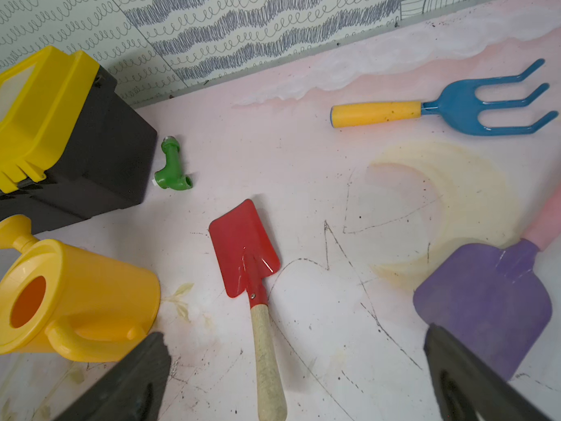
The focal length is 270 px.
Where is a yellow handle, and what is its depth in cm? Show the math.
Position in the image: (347, 115)
Edge pixels: (331, 117), (421, 109)
Apparent size = sqrt((421 - 331)**2 + (117 - 109)**2) = 90 px
True size ~ 10.0 cm
Distance = focal length * true size / apparent size = 270 * 10.0 / 90 = 30.0 cm
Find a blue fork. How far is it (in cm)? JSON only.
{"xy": [458, 105], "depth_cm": 29.4}
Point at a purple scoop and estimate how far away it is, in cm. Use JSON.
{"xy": [482, 295], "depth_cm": 21.8}
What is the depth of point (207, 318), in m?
0.304
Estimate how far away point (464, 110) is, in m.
0.290
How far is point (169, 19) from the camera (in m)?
0.442
